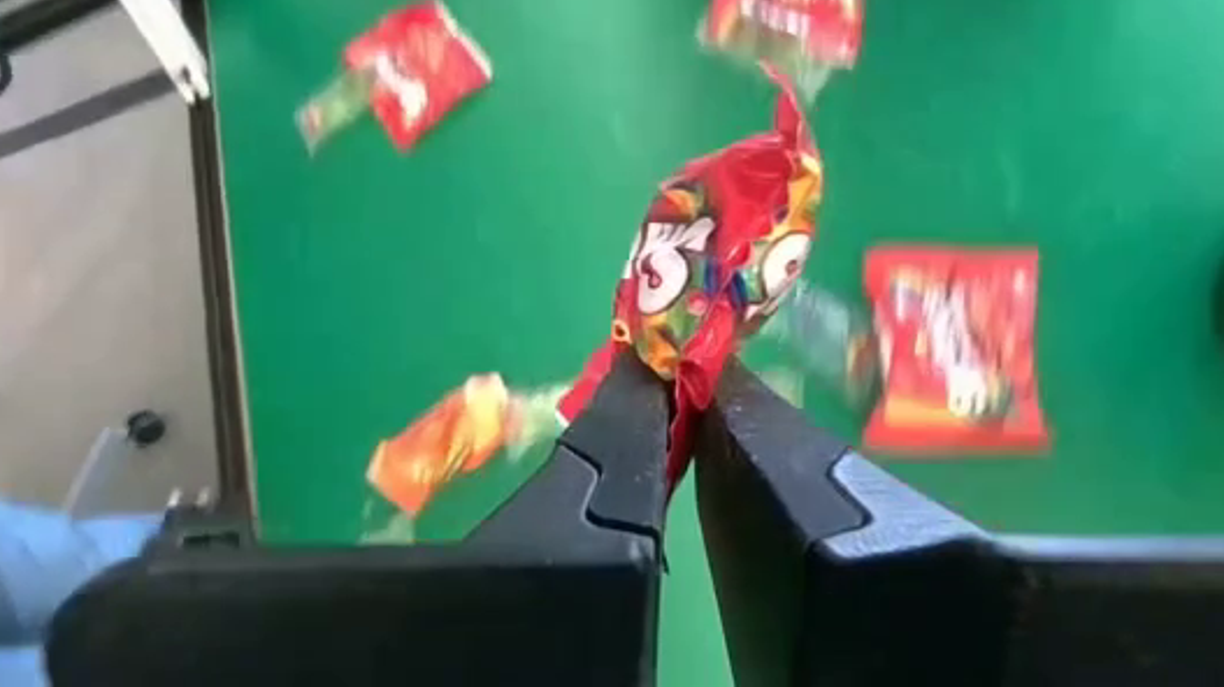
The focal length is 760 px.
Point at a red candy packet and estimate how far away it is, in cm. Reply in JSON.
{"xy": [951, 293], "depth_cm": 35.2}
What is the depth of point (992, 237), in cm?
36.4
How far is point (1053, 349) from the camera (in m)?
0.345
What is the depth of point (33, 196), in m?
1.670
